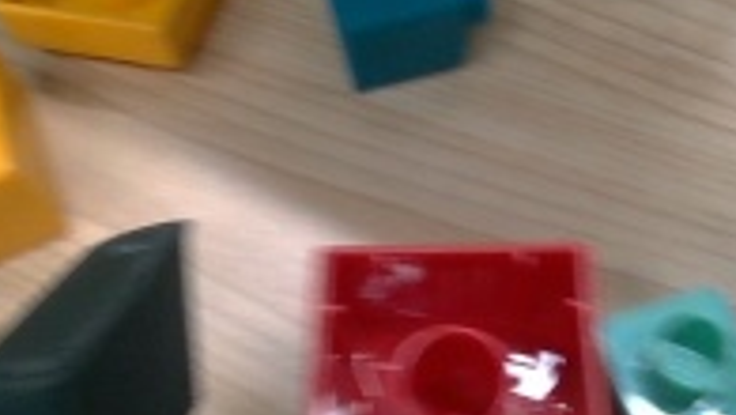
Give the 3D distance separating the point at column 198, row 137 and the point at column 62, row 84. Answer in m.
0.029 m
what is distance between the point at column 564, row 156 and the point at column 194, row 232
Answer in m.
0.058 m
Let me know the depth of the point at column 609, row 13. Answer in m.
0.138 m
